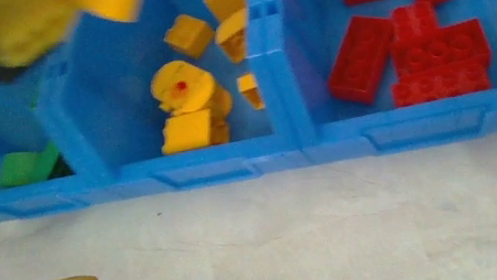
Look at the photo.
If a cloth is pulled across the picture starting from the right edge, which gets covered first: the yellow lego near [191, 34] or the red lego near [357, 73]?
Answer: The red lego.
If I put my fingers on the left side of the yellow lego near [191, 34], from the camera's view, are they between the yellow lego near [191, 34] and the red lego near [357, 73]?
Answer: No.
